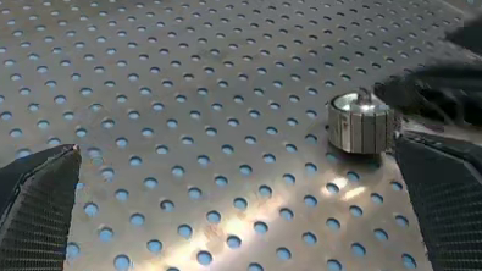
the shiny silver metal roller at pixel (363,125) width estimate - 3.3 centimeters.
